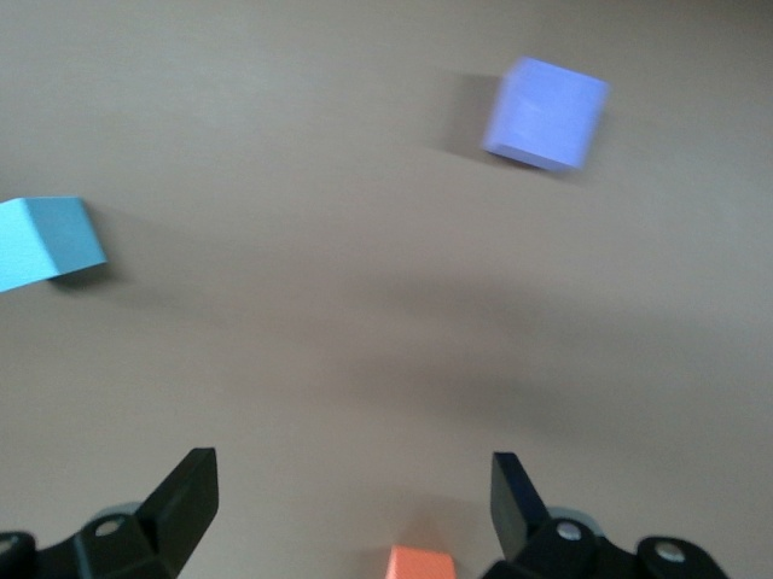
If the right half of the photo were blacked out, could you still see the blue block seen at (50, 240)?
Answer:
yes
Suppose the orange block seen at (441, 561) is to be moved into the blue block seen at (50, 240)'s column of the photo. Is the needed shift toward the right?
Answer:
no
